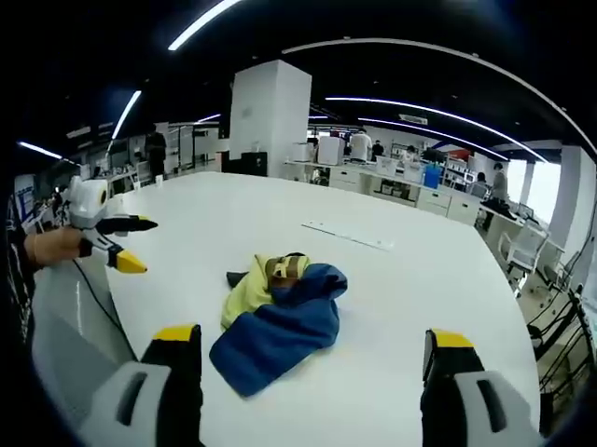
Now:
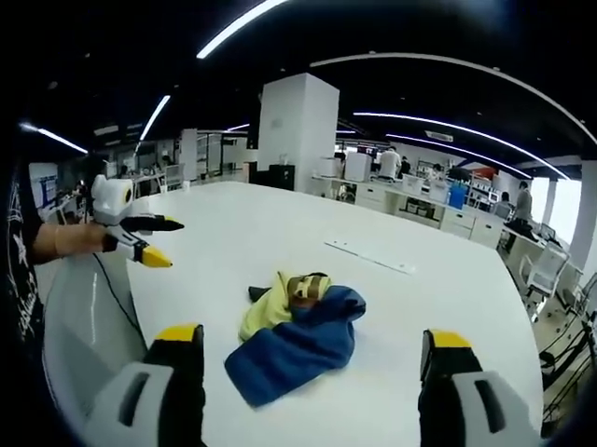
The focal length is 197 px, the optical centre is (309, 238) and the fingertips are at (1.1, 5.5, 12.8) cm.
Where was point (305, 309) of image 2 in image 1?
[285, 289]
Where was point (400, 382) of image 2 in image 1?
[389, 356]
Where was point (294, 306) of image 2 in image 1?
[273, 288]
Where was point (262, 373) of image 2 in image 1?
[248, 360]
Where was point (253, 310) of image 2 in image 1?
[232, 296]
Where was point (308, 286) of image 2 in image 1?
[286, 266]
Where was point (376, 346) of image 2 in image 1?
[360, 322]
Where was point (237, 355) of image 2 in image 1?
[220, 343]
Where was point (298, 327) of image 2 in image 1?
[280, 308]
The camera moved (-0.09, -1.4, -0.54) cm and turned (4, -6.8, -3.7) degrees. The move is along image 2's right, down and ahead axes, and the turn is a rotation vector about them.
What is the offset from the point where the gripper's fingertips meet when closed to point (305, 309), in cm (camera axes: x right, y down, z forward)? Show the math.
Same point in image 1: (285, 289)
Lens distortion: small
Corrected for the turn = (285, 289) rotated by (-4, 6.8, 3.7) degrees = (305, 303)
Parallax in y = 303 − 309 = -6 px, too small to triangulate
Depth ≈ 28.7 cm
Right of the camera ≈ -0.6 cm
Down from the camera ≈ 10.8 cm
Offset = (right, down, depth) − fingertips = (-0.6, 10.8, 28.7) − (1.1, 5.5, 12.8) = (-1.7, 5.3, 15.9) cm
Between the fingers? no
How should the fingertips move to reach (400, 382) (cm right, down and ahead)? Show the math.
Same point in image 1: (389, 356)
Lens distortion: too large to triangulate
Depth ≈ 20.8 cm
Right of the camera ≈ 13.3 cm
Down from the camera ≈ 21.0 cm
Offset = (right, down, depth) − fingertips = (13.3, 21.0, 20.8) − (1.1, 5.5, 12.8) = (12.2, 15.5, 8.0) cm
Between the fingers? no
